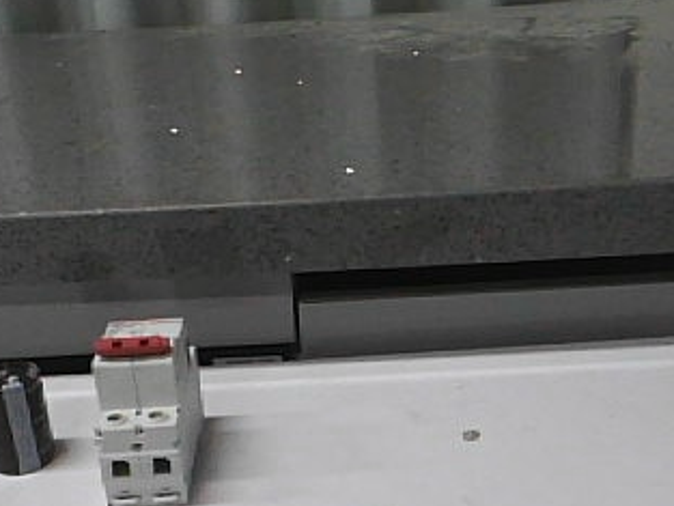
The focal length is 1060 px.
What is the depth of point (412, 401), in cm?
53.4
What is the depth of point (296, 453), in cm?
49.6
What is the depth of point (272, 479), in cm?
47.7
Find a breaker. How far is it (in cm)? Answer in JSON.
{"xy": [147, 429], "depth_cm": 44.5}
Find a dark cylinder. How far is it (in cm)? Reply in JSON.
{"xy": [9, 392], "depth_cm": 47.2}
